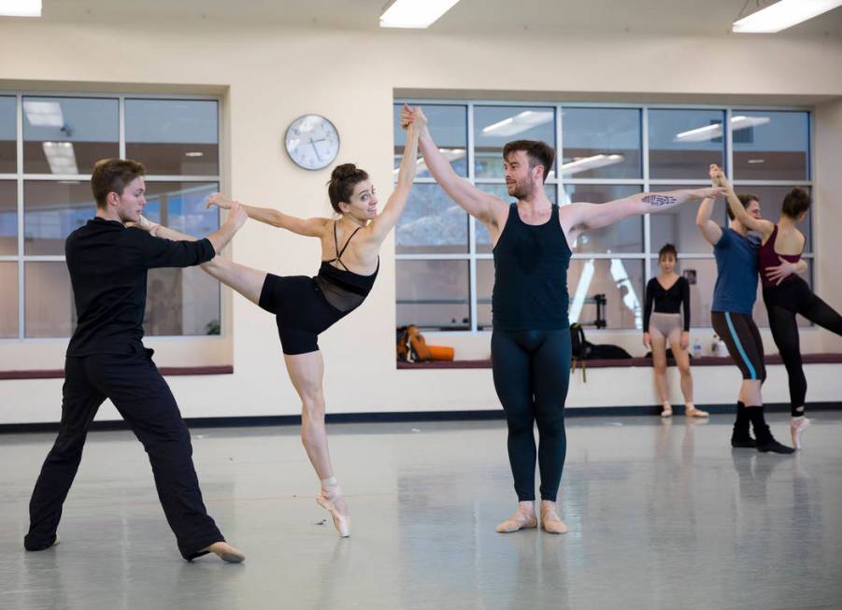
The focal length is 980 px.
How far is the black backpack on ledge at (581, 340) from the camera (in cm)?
976.6
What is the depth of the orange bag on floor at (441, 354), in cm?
976.6
